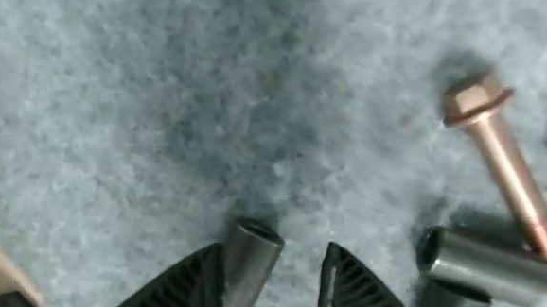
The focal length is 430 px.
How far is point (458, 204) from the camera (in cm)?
13.6
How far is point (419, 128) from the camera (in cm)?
13.4
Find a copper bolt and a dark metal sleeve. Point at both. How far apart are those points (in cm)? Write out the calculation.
Copper bolt: at (472, 105), depth ≈ 12.0 cm
Dark metal sleeve: at (512, 277), depth ≈ 12.3 cm
Difference in the image plane ≈ 5.1 cm
Depth difference = 12.3 − 12.0 = 0.3 cm
Total distance = √(difference in the image plane² + depth difference²) = √(5.1² + 0.3²) = 5.1 cm
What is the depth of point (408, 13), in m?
0.129
